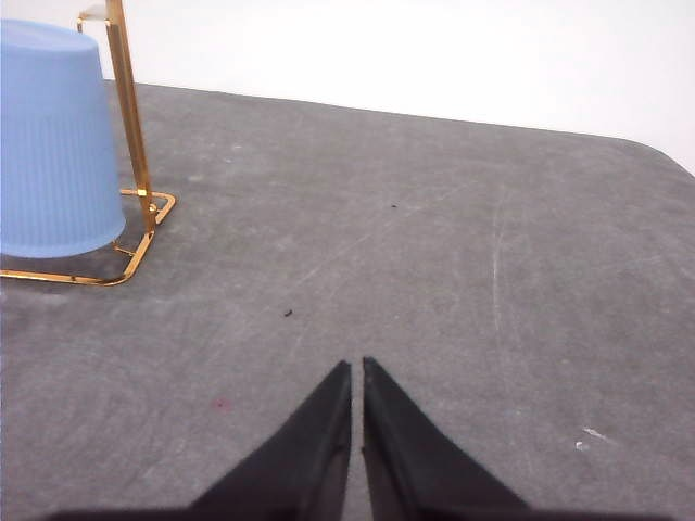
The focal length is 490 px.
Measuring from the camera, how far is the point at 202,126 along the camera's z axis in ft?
1.87

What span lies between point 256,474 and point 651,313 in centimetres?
36.1

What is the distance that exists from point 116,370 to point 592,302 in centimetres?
31.5

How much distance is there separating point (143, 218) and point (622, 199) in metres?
0.47

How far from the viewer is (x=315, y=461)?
7.6 centimetres

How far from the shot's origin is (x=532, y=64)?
0.65 metres

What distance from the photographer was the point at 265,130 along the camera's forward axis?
1.913 feet

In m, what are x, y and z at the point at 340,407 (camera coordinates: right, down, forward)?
(-0.003, 0.029, 0.096)

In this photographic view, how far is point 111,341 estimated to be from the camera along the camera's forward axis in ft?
0.91

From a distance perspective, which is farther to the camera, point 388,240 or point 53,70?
point 388,240

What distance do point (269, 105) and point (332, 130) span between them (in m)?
0.11

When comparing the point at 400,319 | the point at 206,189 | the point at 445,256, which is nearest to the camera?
the point at 400,319

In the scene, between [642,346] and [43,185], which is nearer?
[43,185]

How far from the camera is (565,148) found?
647 mm

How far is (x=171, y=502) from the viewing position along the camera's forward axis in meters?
0.21

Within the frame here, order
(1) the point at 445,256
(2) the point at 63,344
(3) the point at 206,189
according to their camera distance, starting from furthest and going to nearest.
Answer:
(3) the point at 206,189
(1) the point at 445,256
(2) the point at 63,344

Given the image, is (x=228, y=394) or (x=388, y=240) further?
(x=388, y=240)

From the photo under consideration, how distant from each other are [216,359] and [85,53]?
171mm

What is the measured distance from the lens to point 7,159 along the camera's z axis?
24.3cm

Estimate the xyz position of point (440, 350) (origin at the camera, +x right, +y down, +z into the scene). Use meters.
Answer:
(0.051, 0.056, 0.300)

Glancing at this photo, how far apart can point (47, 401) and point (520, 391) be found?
0.809 ft

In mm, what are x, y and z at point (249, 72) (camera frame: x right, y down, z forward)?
(-148, -257, 678)

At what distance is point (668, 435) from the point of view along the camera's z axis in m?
0.26
